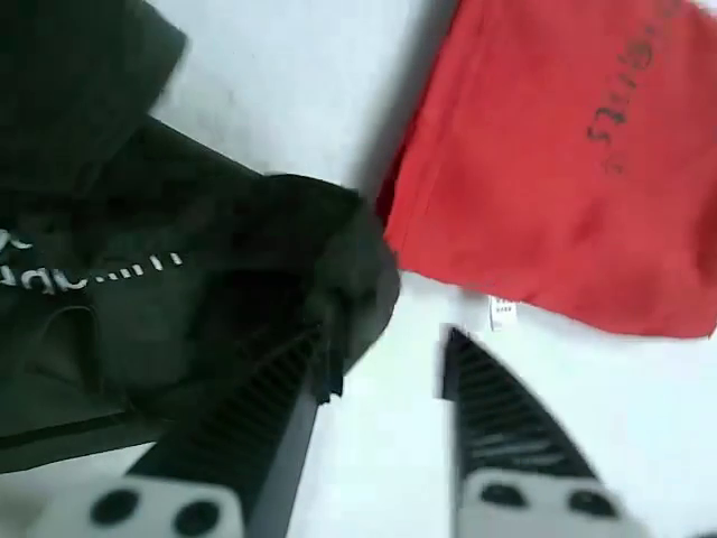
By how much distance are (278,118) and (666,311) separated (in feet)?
0.642

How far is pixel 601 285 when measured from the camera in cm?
23.0

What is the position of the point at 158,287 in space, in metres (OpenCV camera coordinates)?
(-0.090, 0.008, 0.216)

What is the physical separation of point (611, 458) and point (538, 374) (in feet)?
0.218

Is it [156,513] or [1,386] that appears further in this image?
[1,386]

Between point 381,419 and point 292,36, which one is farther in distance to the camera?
point 381,419

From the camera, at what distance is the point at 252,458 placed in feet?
0.286

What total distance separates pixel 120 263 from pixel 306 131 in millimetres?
97

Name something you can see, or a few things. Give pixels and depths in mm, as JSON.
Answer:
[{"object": "folded red shirt", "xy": [571, 167], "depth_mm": 220}]

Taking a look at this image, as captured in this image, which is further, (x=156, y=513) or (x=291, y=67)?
(x=291, y=67)

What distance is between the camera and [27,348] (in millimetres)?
213

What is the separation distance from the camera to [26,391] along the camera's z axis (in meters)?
0.218

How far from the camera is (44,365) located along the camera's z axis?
0.217m

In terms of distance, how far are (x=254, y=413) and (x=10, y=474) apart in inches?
8.20

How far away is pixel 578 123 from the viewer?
0.218m

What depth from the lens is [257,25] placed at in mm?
214

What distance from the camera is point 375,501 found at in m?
0.259

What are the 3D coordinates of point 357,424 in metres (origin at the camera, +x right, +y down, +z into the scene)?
(-0.006, 0.077, 0.251)
